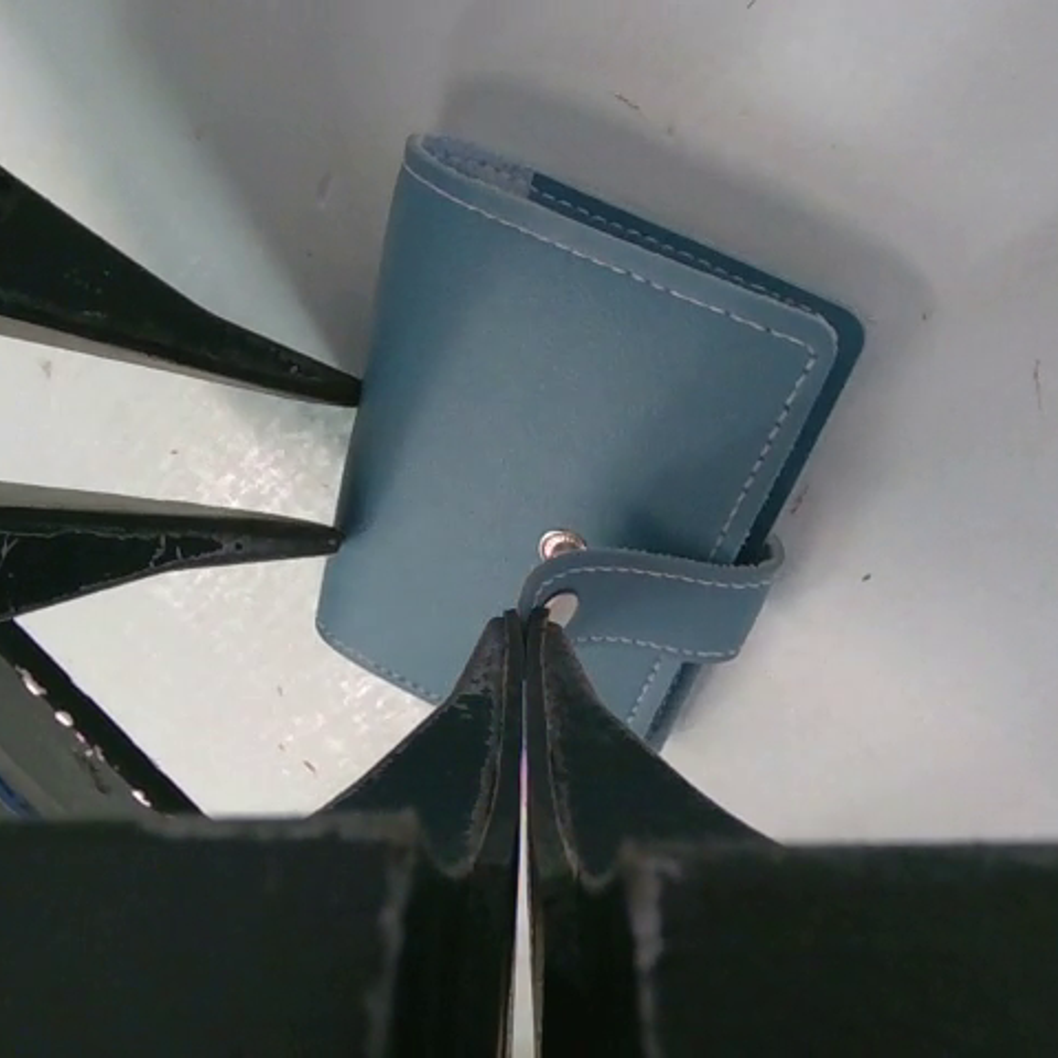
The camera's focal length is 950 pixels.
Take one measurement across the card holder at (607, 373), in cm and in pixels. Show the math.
Physical size ≈ 7.4 cm
Edges: (364, 390), (777, 543)
Size in the image = √((777 - 364)² + (543 - 390)²) = 440 px
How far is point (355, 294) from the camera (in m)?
0.177
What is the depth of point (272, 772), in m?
0.261
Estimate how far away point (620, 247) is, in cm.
13.7
